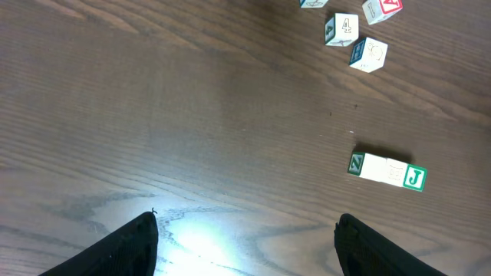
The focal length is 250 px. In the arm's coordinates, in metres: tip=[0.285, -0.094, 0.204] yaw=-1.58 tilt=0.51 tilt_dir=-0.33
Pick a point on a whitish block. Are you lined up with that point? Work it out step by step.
Whitish block: at (341, 25)
Going straight down, the gripper lands at: (215, 169)
Gap right in the picture ~ 0.145 m
Gap up in the picture ~ 0.175 m
Picture right, in the arm's axes = (cos(yaw), sin(yaw)) = (cos(-1.58), sin(-1.58)) = (-0.009, -1.000)
Picture up, in the arm's axes = (-sin(yaw), cos(yaw)) = (1.000, -0.009)
Move = gap right * picture right + gap up * picture up = 0.145 * (-0.009, -1.000) + 0.175 * (1.000, -0.009) = (0.174, -0.147) m
New position = tip + move = (0.285, -0.094) + (0.174, -0.147) = (0.459, -0.241) m
Length of the move = sqrt(0.174**2 + (-0.147)**2) = 0.228 m
Lined up (within 0.02 m)? 0.228 >= 0.02, so no
